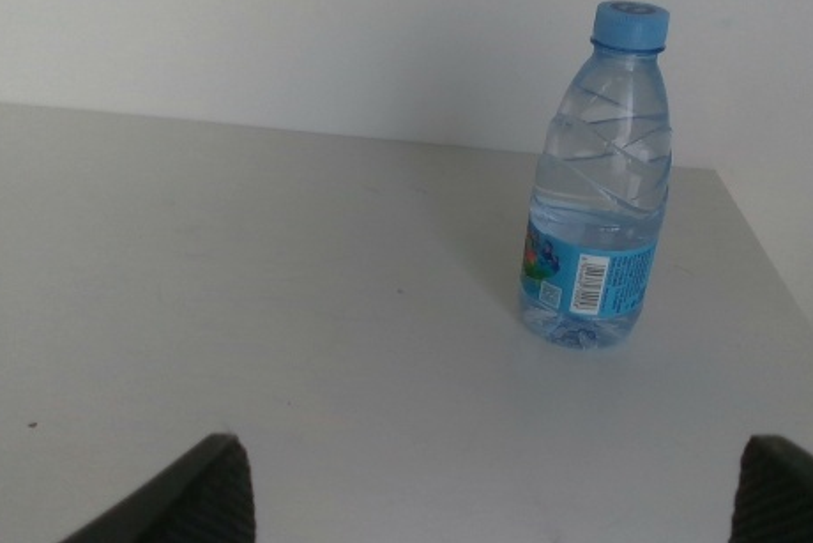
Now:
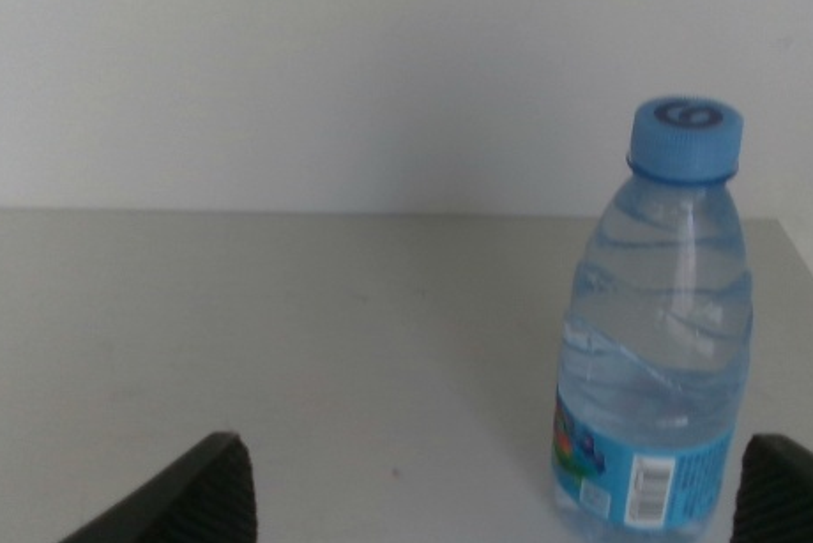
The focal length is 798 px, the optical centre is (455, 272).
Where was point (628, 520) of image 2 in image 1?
[573, 309]
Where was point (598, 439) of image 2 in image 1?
[555, 244]
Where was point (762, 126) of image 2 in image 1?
[705, 86]
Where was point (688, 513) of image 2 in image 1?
[616, 307]
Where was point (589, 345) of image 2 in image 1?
[555, 172]
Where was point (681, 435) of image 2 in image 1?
[614, 240]
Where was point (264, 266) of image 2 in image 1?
[295, 163]
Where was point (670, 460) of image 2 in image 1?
[606, 260]
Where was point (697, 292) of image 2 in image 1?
[633, 127]
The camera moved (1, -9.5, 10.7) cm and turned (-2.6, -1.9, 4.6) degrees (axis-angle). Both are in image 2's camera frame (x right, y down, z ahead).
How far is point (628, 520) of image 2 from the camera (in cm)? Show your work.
In image 1: (573, 309)
Lens distortion: small
Without the rotation = (573, 309) rotated by (2.6, 1.9, -4.6) degrees = (601, 262)
Parallax in y = 262 - 520 = -258 px
Pixels from centre = 262 - 272 = -10 px
Depth = (focal length · move down - pixels from centre · move ahead) / parallax = (798 · (-9.5) - (-10) · 10.7) / (-258) = (-7581 - (-107)) / (-258) = -7474 / (-258) = 29.0 cm
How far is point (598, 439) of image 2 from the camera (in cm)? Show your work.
In image 1: (555, 244)
Lens distortion: small
Without the rotation = (555, 244) rotated by (2.6, 1.9, -4.6) degrees = (578, 198)
Parallax in y = 198 - 439 = -241 px
Pixels from centre = 198 - 272 = -74 px
Depth = (focal length · move down - pixels from centre · move ahead) / parallax = (798 · (-9.5) - (-74) · 10.7) / (-241) = (-7581 - (-791.8)) / (-241) = -6789.2 / (-241) = 28.2 cm
